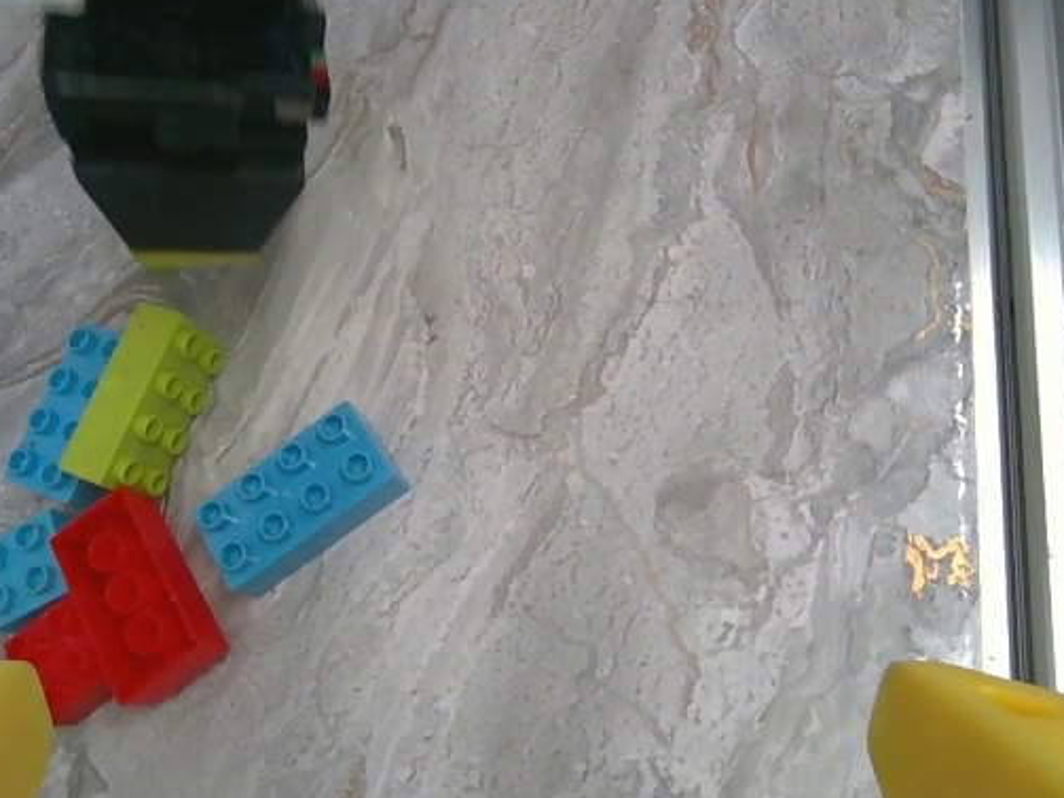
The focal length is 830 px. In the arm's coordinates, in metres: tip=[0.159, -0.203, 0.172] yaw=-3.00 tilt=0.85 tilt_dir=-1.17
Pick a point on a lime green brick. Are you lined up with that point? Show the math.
Lime green brick: pixel (130, 439)
Spot straight below the gripper: (615, 715)
Offset right in the image: about -0.150 m
Offset up in the image: about 0.086 m
Image right, in the arm's axes = (cos(yaw), sin(yaw)) = (cos(-3.00), sin(-3.00)) = (-0.990, -0.141)
Image up, in the arm's axes = (-sin(yaw), cos(yaw)) = (0.141, -0.990)
Move = offset right * image right + offset up * image up = -0.150 * (-0.990, -0.141) + 0.086 * (0.141, -0.990) = (0.161, -0.064) m
New position = tip + move = (0.159, -0.203) + (0.161, -0.064) = (0.320, -0.267) m
Length of the move = sqrt(0.161^2 + (-0.064)^2) = 0.173 m
Lined up (within 0.02 m)? 0.173 >= 0.02, so no
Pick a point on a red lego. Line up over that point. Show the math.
Red lego: pixel (149, 619)
Spot straight below the gripper: (615, 715)
Offset right in the image: about -0.139 m
Offset up in the image: about 0.028 m
Image right, in the arm's axes = (cos(yaw), sin(yaw)) = (cos(-3.00), sin(-3.00)) = (-0.990, -0.141)
Image up, in the arm's axes = (-sin(yaw), cos(yaw)) = (0.141, -0.990)
Move = offset right * image right + offset up * image up = -0.139 * (-0.990, -0.141) + 0.028 * (0.141, -0.990) = (0.142, -0.008) m
New position = tip + move = (0.159, -0.203) + (0.142, -0.008) = (0.301, -0.211) m
Length of the move = sqrt(0.142^2 + (-0.008)^2) = 0.142 m
Lined up to begin with (within 0.02 m)? 0.142 >= 0.02, so no
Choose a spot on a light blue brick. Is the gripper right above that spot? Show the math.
Light blue brick: pixel (333, 477)
Spot straight below the gripper: (615, 715)
Offset right in the image: about -0.081 m
Offset up in the image: about 0.071 m
Image right, in the arm's axes = (cos(yaw), sin(yaw)) = (cos(-3.00), sin(-3.00)) = (-0.990, -0.141)
Image up, in the arm's axes = (-sin(yaw), cos(yaw)) = (0.141, -0.990)
Move = offset right * image right + offset up * image up = -0.081 * (-0.990, -0.141) + 0.071 * (0.141, -0.990) = (0.090, -0.059) m
New position = tip + move = (0.159, -0.203) + (0.090, -0.059) = (0.249, -0.262) m
Length of the move = sqrt(0.090^2 + (-0.059)^2) = 0.108 m
Lined up (within 0.02 m)? 0.108 >= 0.02, so no
